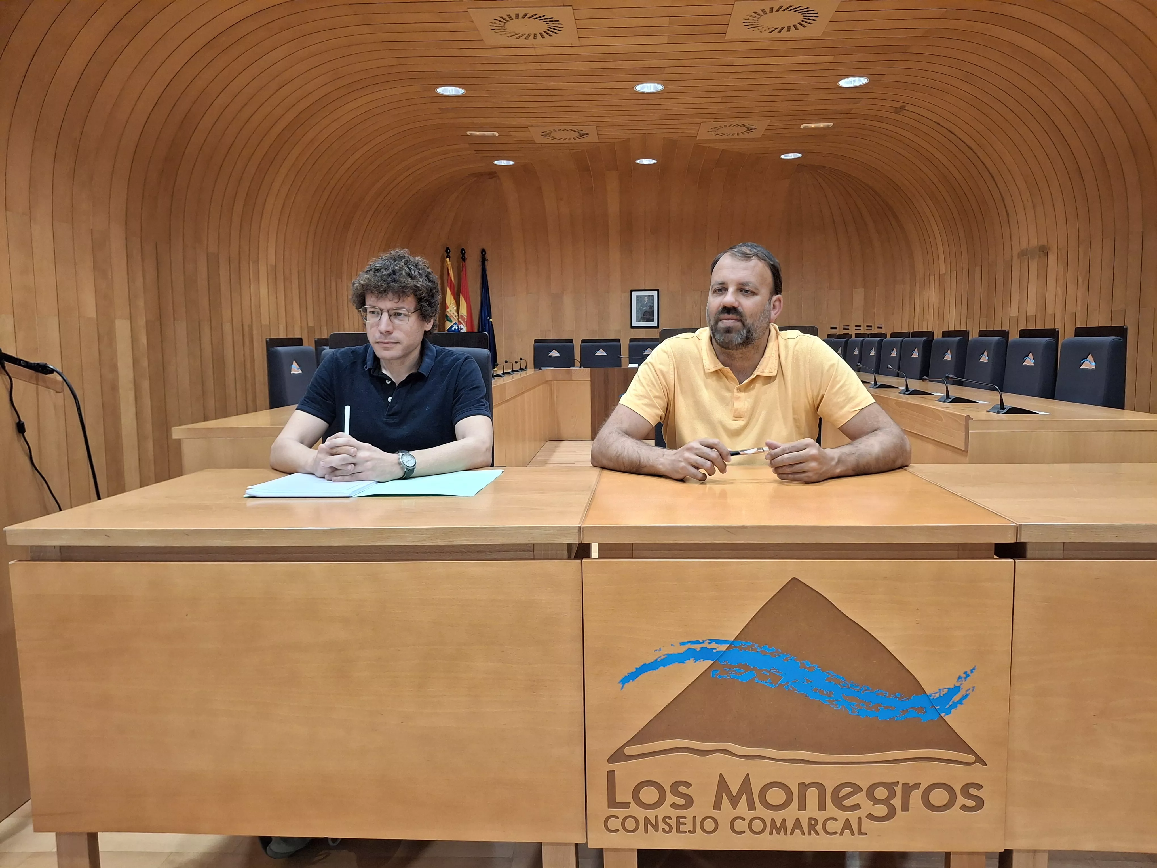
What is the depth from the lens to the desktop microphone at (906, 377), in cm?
449.8
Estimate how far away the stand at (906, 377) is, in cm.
449.8
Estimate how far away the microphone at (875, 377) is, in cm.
512.3
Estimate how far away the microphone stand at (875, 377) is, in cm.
512.3
